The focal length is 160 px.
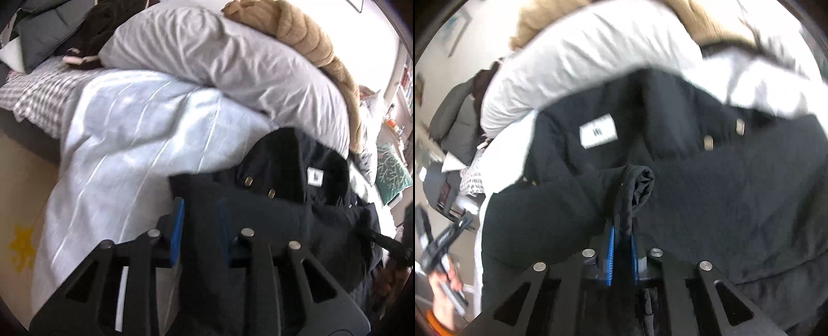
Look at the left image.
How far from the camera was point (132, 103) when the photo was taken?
0.265m

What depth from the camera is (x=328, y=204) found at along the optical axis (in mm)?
248

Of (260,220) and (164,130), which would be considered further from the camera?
(164,130)

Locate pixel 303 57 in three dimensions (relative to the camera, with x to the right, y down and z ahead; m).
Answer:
(0.281, -0.297, 0.289)

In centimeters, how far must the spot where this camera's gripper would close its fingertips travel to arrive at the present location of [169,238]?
5.7

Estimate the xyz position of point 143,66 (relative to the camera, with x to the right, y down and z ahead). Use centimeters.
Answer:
(-14.6, -25.6, 33.4)

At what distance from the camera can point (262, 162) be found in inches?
9.65

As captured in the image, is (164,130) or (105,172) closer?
(105,172)

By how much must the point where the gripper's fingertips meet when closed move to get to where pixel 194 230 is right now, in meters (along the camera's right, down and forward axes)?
(-0.005, 0.028, 0.017)

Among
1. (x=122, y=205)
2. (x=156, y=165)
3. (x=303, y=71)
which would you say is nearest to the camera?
(x=122, y=205)

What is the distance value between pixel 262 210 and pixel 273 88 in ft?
0.935

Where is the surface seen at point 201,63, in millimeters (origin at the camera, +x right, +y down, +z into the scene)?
(2, -240, 318)

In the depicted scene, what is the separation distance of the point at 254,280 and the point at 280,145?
0.814 ft

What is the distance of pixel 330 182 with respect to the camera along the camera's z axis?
0.276 metres

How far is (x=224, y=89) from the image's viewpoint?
13.84 inches

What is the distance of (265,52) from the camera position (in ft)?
0.912

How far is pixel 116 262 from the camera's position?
0.203ft

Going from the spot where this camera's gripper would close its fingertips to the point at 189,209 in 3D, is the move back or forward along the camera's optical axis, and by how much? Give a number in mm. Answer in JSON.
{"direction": "forward", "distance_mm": 35}

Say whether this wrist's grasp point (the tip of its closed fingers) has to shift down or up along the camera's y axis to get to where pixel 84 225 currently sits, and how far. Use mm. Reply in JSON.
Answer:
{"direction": "down", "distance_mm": 31}

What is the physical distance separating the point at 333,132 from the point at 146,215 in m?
0.483

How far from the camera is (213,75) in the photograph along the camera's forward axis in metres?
0.333

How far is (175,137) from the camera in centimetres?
24.9

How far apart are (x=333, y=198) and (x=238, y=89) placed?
0.335m

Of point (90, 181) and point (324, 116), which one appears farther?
point (324, 116)

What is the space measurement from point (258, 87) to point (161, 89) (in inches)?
8.68

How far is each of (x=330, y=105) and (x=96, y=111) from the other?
21.66 inches

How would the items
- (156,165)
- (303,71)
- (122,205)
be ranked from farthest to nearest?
(303,71) → (156,165) → (122,205)
